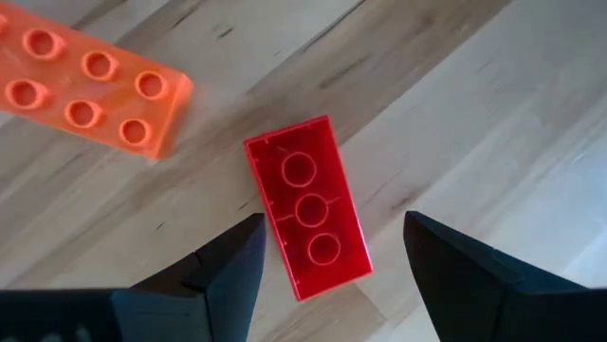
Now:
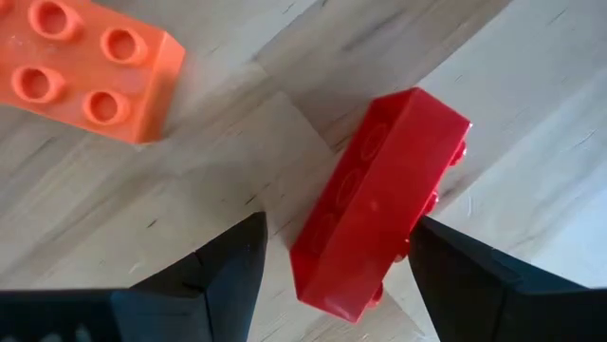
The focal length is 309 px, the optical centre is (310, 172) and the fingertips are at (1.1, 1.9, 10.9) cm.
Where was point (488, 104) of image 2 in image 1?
[434, 131]
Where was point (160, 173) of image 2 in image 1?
[169, 183]
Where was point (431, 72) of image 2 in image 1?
[390, 105]
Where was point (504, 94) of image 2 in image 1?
[446, 124]
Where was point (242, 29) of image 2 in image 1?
[239, 69]
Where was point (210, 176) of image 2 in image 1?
[209, 185]
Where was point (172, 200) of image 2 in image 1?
[177, 206]
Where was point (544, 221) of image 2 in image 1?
[482, 225]
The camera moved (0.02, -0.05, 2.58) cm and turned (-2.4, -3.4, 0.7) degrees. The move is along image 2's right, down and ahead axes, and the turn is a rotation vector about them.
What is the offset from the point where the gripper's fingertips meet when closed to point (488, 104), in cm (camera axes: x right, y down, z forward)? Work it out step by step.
In image 1: (434, 131)
Lens distortion: small
With the camera's turn undone = (434, 131) rotated by (2.4, 3.4, -0.7) degrees = (456, 115)
Shift in x = 456 - 488 = -32 px
Pixels from centre = 456 - 310 = 146 px
Depth = (focal length * move right - pixels from centre * move ahead) / shift = (309 * 0.02 - 146 * 2.58) / (-32) = (6.18 - 376.68) / (-32) = -370.5 / (-32) = 11.6 cm
Right of the camera = (x - centre x) * depth / focal length = (488 - 310) * 11.6 / 309 = 6.7 cm
Down from the camera = (y - centre y) * depth / focal length = (104 - 172) * 11.6 / 309 = -2.6 cm
From the fingertips = (right, down, depth) - fingertips = (6.7, -2.6, 11.6) - (1.1, 1.9, 10.9) = (5.6, -4.5, 0.7) cm
Between the fingers? no
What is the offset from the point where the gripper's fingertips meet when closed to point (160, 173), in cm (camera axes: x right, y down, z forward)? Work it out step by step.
In image 1: (169, 183)
Lens distortion: small
With the camera's turn undone = (169, 183) rotated by (2.4, 3.4, -0.7) degrees = (191, 172)
Shift in x = 191 - 160 = 31 px
Pixels from centre = 191 - 310 = -119 px
Depth = (focal length * move right - pixels from centre * move ahead) / shift = (309 * 0.02 - (-119) * 2.58) / 31 = (6.18 - (-307.02)) / 31 = 313.2 / 31 = 10.1 cm
Right of the camera = (x - centre x) * depth / focal length = (160 - 310) * 10.1 / 309 = -4.9 cm
Down from the camera = (y - centre y) * depth / focal length = (173 - 172) * 10.1 / 309 = 0.0 cm
From the fingertips = (right, down, depth) - fingertips = (-4.9, 0.0, 10.1) - (1.1, 1.9, 10.9) = (-6.0, -1.9, -0.8) cm
Between the fingers? no
